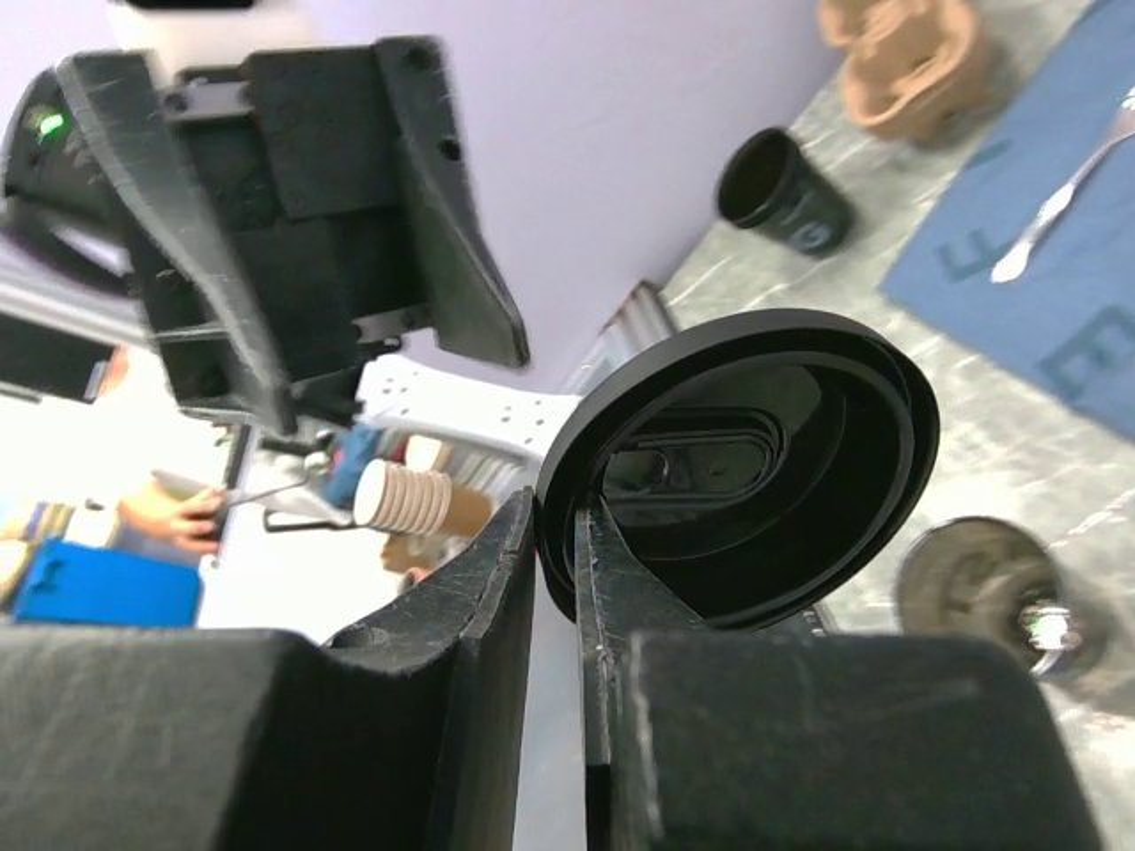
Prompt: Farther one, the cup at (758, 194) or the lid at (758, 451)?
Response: cup

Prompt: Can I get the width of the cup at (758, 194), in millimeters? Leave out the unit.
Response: 69

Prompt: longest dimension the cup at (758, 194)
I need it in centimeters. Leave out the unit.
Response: 12.2

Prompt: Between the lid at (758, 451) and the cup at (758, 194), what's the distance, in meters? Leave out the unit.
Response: 0.534

